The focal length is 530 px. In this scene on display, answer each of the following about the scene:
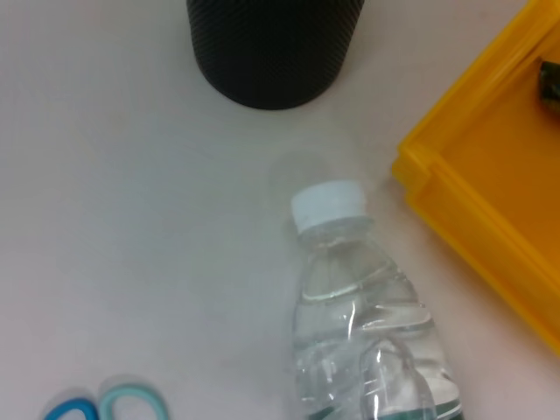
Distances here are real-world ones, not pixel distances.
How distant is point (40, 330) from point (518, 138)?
24.7cm

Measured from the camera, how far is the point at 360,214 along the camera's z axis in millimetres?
241

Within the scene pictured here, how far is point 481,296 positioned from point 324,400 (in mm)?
91

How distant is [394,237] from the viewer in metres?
0.256

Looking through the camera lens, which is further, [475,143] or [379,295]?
[475,143]

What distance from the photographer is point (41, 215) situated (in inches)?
9.67

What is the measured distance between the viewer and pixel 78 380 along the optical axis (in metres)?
0.227

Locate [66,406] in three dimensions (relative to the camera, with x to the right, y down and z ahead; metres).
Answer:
(-0.090, 0.080, 0.220)

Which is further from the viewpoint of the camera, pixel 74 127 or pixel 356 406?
pixel 74 127

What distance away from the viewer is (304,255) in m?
0.249

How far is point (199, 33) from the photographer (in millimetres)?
234

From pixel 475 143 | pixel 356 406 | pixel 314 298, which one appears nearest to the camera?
pixel 356 406

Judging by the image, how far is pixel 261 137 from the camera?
264mm

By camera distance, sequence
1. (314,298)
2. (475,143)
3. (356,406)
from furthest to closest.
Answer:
1. (475,143)
2. (314,298)
3. (356,406)

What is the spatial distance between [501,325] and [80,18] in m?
0.256

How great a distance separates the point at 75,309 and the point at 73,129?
0.086 m

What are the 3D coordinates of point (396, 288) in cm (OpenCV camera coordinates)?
(4.9, 3.4, 23.5)

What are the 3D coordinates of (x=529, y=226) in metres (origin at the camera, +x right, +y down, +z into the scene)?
(0.120, 0.007, 0.264)

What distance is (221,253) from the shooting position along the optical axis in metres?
0.247

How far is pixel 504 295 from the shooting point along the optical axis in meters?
0.212

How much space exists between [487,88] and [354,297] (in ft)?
0.330

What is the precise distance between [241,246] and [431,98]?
12.6 centimetres
